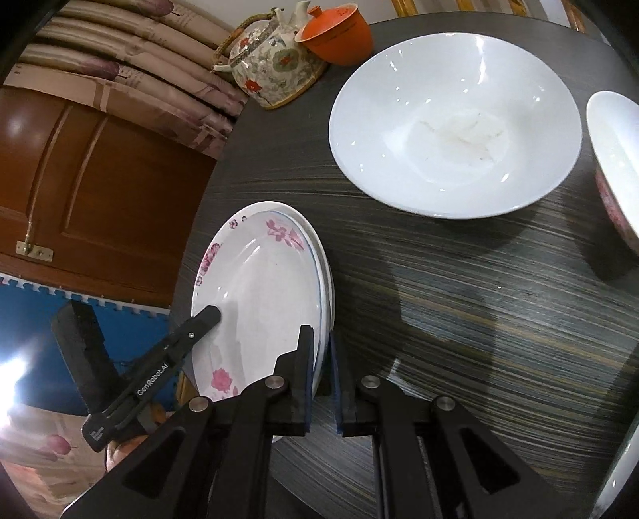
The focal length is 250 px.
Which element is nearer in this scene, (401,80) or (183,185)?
(401,80)

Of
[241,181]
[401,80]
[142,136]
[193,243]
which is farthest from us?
[142,136]

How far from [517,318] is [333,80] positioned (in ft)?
1.014

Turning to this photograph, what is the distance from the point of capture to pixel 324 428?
16.0 centimetres

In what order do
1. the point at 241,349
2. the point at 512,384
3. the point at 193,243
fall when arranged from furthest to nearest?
the point at 193,243, the point at 241,349, the point at 512,384

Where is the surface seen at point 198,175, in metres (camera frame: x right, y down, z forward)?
(-0.451, -0.355, 0.791)

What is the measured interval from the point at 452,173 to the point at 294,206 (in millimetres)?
143

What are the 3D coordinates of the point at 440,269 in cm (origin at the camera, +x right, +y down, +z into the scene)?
(7.4, 0.0, 13.7)

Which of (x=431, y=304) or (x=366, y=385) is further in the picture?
(x=431, y=304)

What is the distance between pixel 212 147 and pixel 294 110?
0.568 m

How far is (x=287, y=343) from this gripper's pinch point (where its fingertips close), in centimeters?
3.8

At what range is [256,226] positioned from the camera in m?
0.196

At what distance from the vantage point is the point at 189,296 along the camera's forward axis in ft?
1.072

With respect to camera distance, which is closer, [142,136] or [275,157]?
[275,157]

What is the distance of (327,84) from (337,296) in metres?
0.258

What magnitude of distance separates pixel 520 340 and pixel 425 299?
0.219 feet

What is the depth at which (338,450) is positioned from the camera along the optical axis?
0.487ft

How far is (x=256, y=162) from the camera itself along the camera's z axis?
28.6 cm

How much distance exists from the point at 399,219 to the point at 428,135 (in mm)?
65

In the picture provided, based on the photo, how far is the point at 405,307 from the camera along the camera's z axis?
14.7 cm

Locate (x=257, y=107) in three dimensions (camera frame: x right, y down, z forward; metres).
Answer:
(-0.101, -0.269, 0.334)

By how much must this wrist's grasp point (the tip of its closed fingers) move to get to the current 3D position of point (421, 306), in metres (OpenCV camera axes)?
(0.062, -0.014, 0.011)

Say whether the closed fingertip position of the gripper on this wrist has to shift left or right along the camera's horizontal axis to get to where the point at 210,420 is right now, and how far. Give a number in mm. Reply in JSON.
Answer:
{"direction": "left", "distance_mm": 34}

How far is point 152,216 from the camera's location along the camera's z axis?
725 mm

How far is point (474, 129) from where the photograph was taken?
11.9cm

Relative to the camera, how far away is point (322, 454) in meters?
0.155

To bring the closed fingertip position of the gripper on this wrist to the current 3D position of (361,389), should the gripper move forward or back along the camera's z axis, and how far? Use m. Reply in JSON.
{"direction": "back", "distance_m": 0.057}
